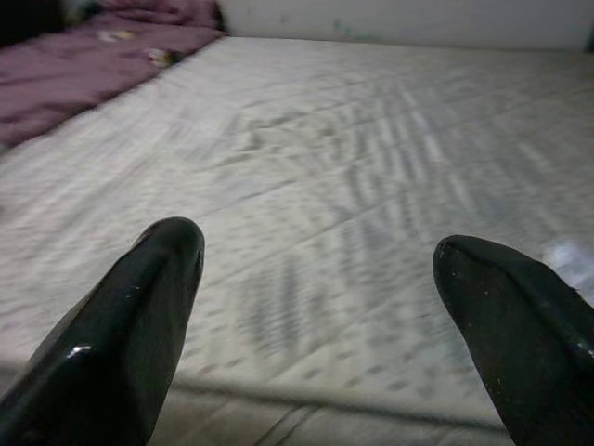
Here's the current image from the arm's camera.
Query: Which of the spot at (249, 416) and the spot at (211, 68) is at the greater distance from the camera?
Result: spot at (211, 68)
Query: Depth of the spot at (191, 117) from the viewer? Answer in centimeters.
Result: 65.5
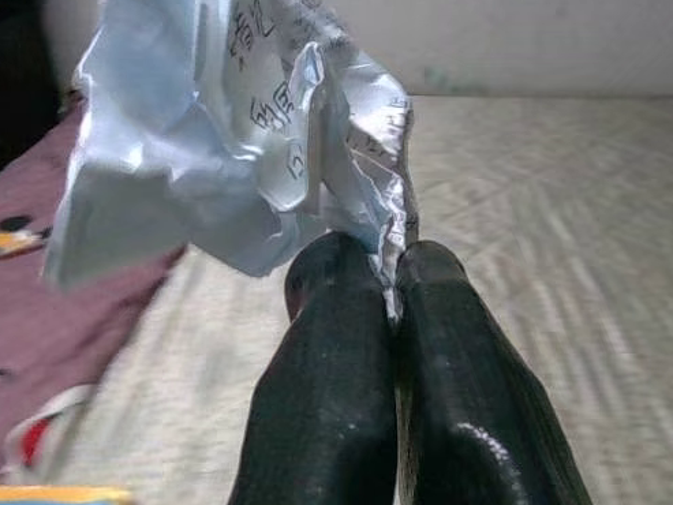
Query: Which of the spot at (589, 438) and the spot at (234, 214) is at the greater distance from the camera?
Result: spot at (589, 438)
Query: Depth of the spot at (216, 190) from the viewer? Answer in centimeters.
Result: 9.7
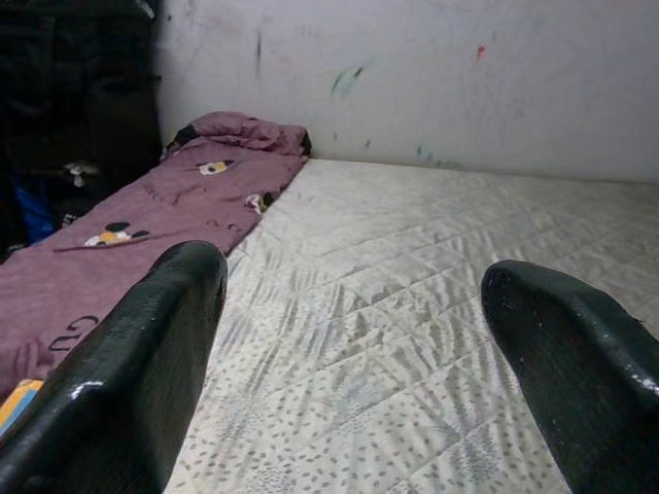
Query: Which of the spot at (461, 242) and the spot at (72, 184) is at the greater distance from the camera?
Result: spot at (72, 184)
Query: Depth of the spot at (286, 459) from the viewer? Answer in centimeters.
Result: 47.0
